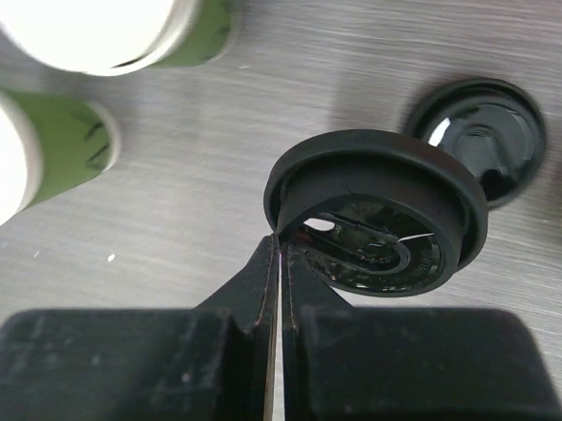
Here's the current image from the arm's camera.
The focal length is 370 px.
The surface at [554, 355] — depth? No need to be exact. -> 0.28 meters
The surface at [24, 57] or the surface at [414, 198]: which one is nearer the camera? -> The surface at [414, 198]
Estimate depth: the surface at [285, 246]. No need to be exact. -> 0.13 meters
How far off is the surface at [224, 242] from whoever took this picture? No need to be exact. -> 0.31 meters
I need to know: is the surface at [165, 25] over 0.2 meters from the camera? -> No
